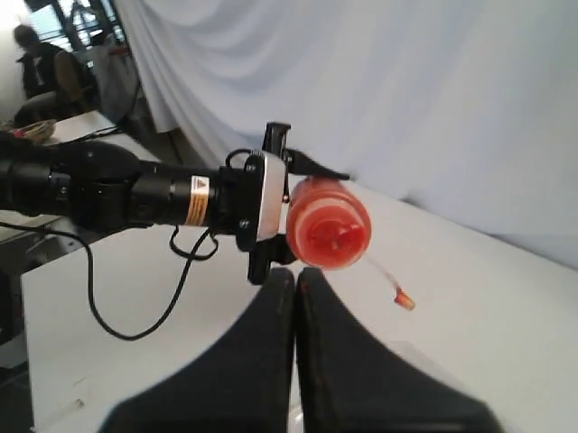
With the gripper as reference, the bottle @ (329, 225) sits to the right.
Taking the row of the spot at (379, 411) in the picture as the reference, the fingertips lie above it.
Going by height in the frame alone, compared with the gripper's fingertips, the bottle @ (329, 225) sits higher.
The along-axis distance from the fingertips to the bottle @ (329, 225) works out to 8.3 inches.
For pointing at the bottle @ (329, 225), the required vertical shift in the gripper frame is down.
